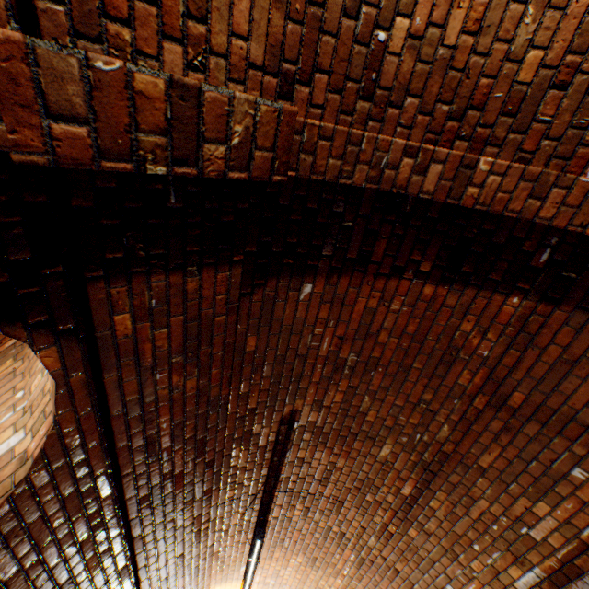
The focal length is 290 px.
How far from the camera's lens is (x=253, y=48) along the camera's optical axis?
1288 millimetres

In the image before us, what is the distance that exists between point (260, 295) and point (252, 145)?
1.05m

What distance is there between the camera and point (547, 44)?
5.06 feet

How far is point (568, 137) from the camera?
167cm

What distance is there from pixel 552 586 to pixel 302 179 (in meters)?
3.85

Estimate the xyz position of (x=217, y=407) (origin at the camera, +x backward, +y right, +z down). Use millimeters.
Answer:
(-2355, -615, 902)

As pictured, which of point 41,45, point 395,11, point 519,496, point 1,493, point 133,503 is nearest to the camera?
point 41,45

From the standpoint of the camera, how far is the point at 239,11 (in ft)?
3.92

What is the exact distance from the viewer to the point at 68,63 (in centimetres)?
89

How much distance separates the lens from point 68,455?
1796 millimetres

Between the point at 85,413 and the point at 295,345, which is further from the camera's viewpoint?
the point at 295,345

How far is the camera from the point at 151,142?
1.11 meters

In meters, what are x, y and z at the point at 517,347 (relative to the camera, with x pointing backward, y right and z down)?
(-2.20, 1.67, 0.39)

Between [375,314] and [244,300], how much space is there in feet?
3.50

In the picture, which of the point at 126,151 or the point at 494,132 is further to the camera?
the point at 494,132

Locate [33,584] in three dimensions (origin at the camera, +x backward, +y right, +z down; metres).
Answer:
(-1.96, -1.74, 1.93)

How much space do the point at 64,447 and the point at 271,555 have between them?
168 inches

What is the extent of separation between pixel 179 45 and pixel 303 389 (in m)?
2.55

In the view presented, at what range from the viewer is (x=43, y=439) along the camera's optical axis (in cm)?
165

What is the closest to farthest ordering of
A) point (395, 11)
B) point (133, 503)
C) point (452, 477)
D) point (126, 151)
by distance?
point (126, 151)
point (395, 11)
point (133, 503)
point (452, 477)

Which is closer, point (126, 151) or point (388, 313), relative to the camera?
point (126, 151)

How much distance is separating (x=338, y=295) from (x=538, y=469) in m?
2.13

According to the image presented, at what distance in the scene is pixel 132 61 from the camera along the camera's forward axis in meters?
1.07
